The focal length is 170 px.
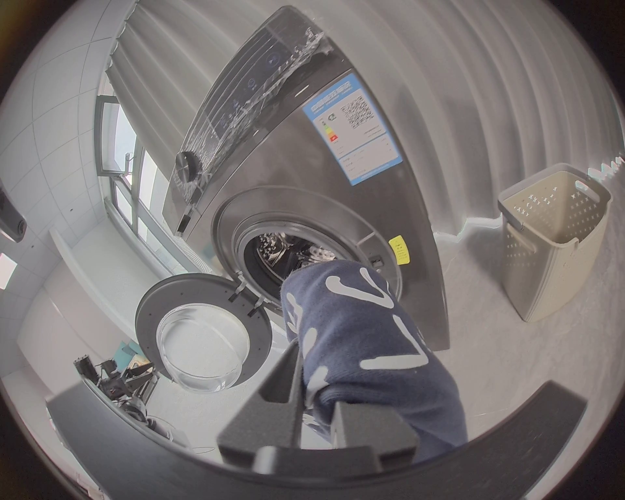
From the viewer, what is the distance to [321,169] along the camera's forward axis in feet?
0.652

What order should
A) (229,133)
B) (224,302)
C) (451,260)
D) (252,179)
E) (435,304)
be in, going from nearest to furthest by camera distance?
(229,133), (252,179), (435,304), (224,302), (451,260)

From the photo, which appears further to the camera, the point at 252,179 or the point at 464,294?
the point at 464,294

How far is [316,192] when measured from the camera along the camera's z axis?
0.732 feet

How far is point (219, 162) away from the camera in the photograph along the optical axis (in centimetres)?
22.7

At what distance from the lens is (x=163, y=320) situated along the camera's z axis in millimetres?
369

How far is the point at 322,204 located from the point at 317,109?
12.2 cm

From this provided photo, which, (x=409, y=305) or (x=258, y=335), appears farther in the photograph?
(x=258, y=335)

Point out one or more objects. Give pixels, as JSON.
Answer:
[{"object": "cloth", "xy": [365, 339]}]

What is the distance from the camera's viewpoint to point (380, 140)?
156 millimetres

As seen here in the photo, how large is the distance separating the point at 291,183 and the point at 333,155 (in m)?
0.072

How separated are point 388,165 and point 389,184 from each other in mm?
23

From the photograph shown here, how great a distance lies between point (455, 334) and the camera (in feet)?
1.406

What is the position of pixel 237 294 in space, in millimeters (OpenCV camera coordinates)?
(-220, 129, 458)

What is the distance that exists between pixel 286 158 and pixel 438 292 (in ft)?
1.116

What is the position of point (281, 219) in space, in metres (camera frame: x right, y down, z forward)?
(-0.054, -0.053, 0.287)

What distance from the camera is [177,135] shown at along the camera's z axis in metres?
0.743

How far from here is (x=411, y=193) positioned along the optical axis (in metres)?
0.182
